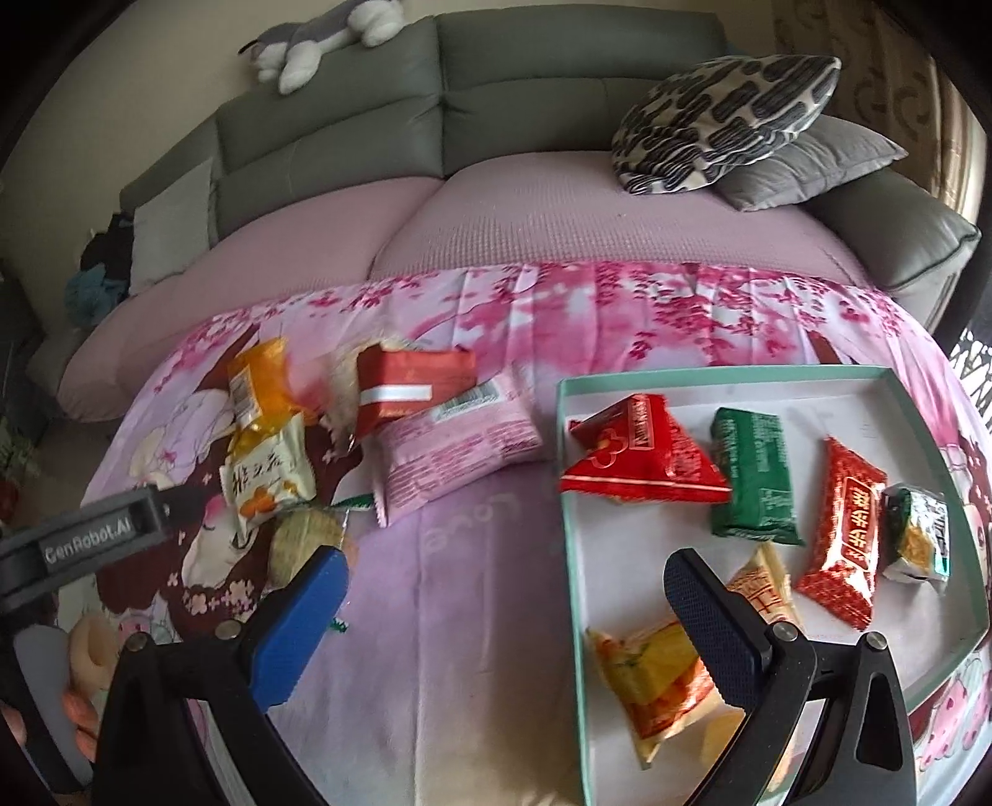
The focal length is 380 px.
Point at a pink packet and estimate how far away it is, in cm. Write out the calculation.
Position in the image: (432, 451)
Endpoints: (376, 478), (529, 411)
Span in the image = √((529 − 376)² + (478 − 411)²) = 167 px
True span ≈ 9.2 cm
Depth = focal length × true span ÷ span in the image = 380 × 9.2 ÷ 167 = 20.9 cm
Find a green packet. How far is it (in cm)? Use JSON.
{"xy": [749, 446], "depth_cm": 17.0}
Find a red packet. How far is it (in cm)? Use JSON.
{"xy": [642, 457], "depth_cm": 15.5}
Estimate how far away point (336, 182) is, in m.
0.746
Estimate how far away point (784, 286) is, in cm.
29.4
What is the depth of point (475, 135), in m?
0.686
